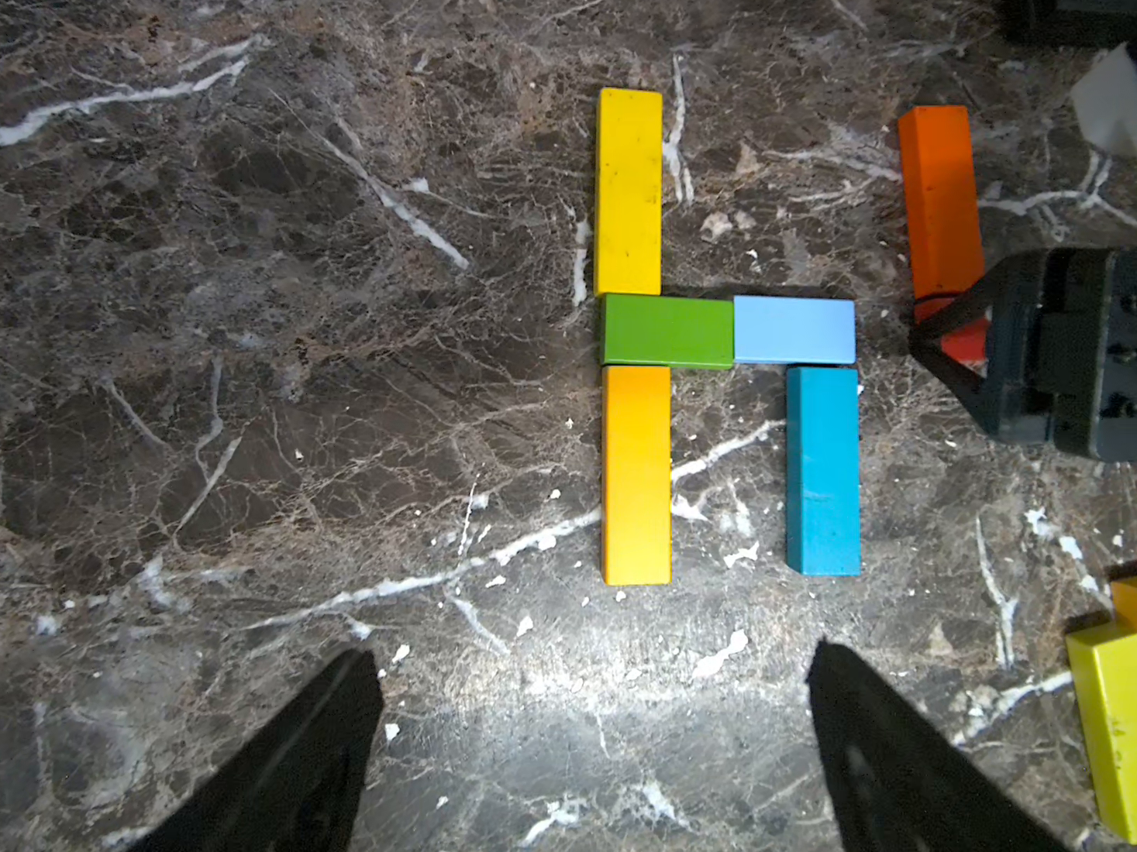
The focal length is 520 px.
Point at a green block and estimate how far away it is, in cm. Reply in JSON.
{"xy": [658, 331], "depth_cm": 23.7}
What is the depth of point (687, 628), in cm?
24.5
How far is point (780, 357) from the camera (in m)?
0.244
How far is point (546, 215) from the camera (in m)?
0.250
